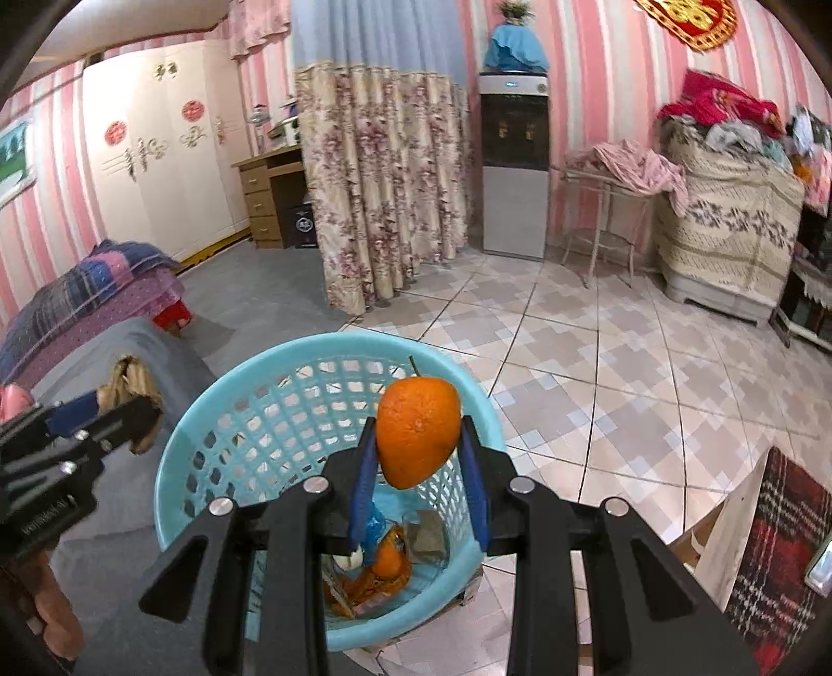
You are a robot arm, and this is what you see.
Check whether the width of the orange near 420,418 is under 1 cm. no
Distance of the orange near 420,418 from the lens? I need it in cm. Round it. 10 cm.
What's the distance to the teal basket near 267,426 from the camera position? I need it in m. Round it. 0.28 m, roughly.
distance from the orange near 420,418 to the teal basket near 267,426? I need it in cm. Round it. Just about 24 cm.
